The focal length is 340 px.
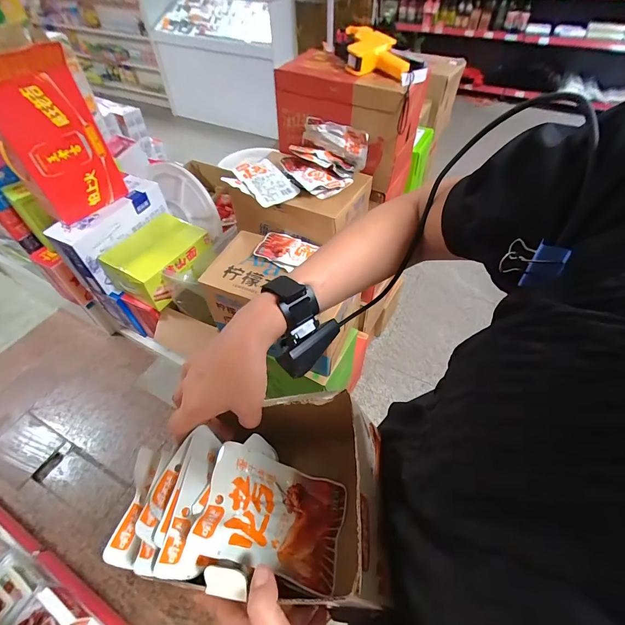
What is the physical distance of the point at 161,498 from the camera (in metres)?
0.304

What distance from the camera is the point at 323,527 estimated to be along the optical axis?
34.1 centimetres

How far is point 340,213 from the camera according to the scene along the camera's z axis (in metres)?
0.720

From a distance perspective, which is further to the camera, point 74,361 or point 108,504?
point 74,361

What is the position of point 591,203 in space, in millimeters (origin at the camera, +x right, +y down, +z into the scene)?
(162, -63, 197)

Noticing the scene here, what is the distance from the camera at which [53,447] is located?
51.18 inches

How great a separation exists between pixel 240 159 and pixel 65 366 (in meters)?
1.316

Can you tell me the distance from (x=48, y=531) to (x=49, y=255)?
922mm

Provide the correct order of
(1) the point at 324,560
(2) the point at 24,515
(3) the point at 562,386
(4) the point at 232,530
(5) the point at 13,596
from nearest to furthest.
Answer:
(3) the point at 562,386 < (4) the point at 232,530 < (1) the point at 324,560 < (5) the point at 13,596 < (2) the point at 24,515

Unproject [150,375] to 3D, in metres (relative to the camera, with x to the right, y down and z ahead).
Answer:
(-0.703, 0.272, 1.477)

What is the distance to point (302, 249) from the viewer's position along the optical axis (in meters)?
0.750

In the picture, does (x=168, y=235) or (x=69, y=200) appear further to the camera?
(x=168, y=235)

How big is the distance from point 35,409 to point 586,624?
176.2 centimetres

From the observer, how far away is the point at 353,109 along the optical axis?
72.3cm

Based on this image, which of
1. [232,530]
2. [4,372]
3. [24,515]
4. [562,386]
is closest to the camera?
[562,386]

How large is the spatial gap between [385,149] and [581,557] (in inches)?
30.90

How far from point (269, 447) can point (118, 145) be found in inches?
58.53

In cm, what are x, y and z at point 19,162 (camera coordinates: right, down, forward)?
(-69.1, -35.3, 80.3)

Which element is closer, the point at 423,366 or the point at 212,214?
the point at 212,214

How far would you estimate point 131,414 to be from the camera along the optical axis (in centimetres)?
139.0

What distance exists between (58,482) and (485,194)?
1.593 metres

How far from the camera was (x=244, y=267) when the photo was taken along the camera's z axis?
2.480 ft

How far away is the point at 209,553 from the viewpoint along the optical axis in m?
0.271
